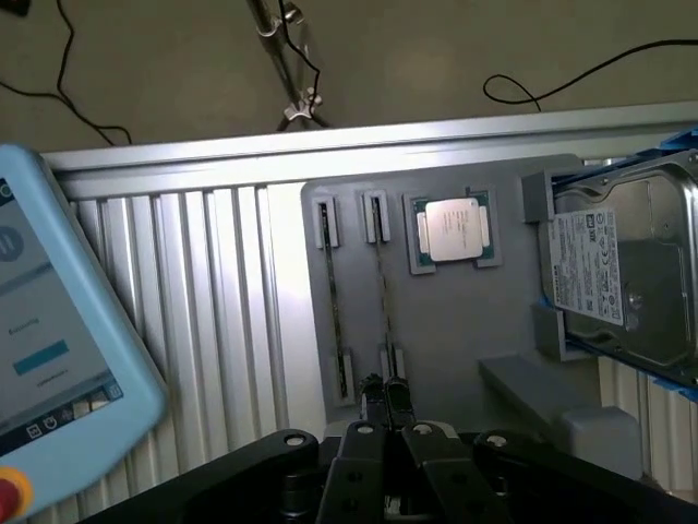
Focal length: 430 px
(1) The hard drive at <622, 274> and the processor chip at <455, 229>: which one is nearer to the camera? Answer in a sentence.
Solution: Measured from the camera, the closer of the hard drive at <622, 274> and the processor chip at <455, 229> is the hard drive.
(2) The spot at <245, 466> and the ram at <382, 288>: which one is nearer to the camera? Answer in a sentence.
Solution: Measured from the camera, the closer of the spot at <245, 466> and the ram at <382, 288> is the spot at <245, 466>.
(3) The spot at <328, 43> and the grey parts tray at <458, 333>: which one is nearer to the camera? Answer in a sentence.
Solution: Measured from the camera, the closer of the spot at <328, 43> and the grey parts tray at <458, 333> is the grey parts tray at <458, 333>.
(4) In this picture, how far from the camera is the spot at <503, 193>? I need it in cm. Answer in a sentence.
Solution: Looking through the camera, the spot at <503, 193> is about 31.0 centimetres away.
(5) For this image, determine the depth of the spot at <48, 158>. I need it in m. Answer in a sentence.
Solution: In camera coordinates, the spot at <48, 158> has a depth of 0.315 metres.
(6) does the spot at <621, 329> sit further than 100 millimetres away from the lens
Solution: Yes
